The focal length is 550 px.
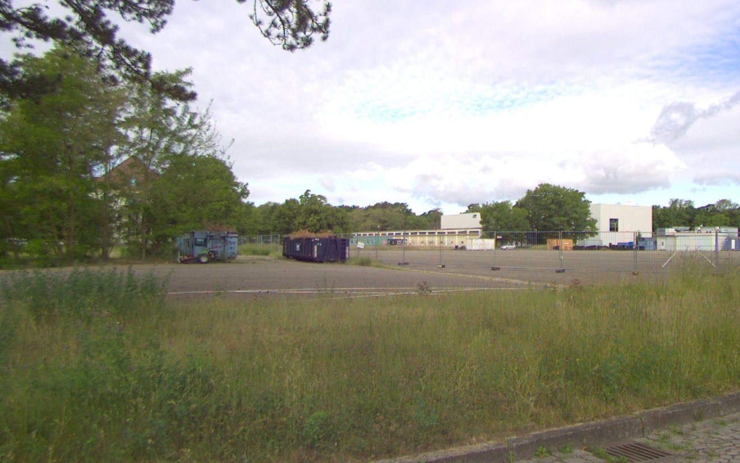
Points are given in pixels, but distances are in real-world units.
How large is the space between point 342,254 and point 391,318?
92.5 feet

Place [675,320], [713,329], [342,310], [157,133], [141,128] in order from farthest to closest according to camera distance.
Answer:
[141,128], [157,133], [342,310], [675,320], [713,329]

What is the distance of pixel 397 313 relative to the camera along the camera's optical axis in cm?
856

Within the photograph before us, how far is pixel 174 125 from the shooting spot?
31.6 meters

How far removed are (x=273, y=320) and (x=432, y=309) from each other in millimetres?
2458

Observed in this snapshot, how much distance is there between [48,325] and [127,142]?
2477cm

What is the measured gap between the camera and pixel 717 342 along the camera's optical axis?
6.48m

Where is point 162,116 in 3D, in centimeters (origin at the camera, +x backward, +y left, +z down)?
(-3033, 1091, -585)

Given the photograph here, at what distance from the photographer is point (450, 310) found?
836cm

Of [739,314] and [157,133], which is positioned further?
[157,133]

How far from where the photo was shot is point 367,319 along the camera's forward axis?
24.3 ft

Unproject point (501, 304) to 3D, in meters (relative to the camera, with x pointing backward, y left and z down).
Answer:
(-8.99, -2.18, 1.16)

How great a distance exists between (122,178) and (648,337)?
86.6ft

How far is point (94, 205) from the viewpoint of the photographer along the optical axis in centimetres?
3136

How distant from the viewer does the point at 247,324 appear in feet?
25.1

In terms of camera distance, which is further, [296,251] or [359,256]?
[296,251]

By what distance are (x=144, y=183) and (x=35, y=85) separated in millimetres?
12482

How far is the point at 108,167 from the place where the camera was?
28615 mm

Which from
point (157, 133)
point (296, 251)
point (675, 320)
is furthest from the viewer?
point (296, 251)

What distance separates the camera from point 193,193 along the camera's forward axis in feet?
93.6

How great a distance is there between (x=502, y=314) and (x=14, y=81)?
11.9 m

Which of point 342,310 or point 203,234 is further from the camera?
point 203,234

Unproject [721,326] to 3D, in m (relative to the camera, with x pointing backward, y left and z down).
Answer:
(-6.79, -4.53, 1.18)
